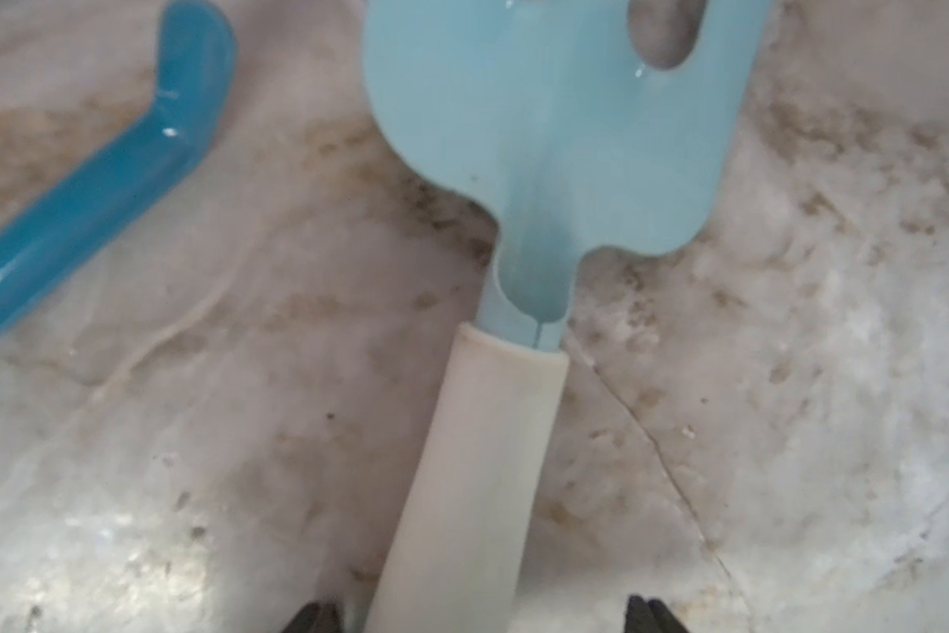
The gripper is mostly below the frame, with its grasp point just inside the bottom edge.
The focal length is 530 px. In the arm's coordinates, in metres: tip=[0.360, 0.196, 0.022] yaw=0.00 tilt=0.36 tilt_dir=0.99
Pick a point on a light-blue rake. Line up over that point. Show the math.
Light-blue rake: at (560, 105)
Going straight down, the gripper lands at: (480, 598)
Offset right in the picture ≈ 0.010 m
Offset up in the picture ≈ 0.084 m
Picture right, in the arm's axes = (cos(yaw), sin(yaw)) = (cos(0.00), sin(0.00)) = (1.000, 0.000)
Picture up, in the arm's axes = (-sin(yaw), cos(yaw)) = (0.000, 1.000)
Move = offset right × picture right + offset up × picture up = 0.010 × (1.000, 0.000) + 0.084 × (0.000, 1.000) = (0.010, 0.084) m
Target = tip + move = (0.360, 0.196) + (0.010, 0.084) = (0.370, 0.280) m
Length of the move = √(0.010² + 0.084²) = 0.085 m
Lined up before moving (within 0.02 m)? 0.085 ≥ 0.02, so no
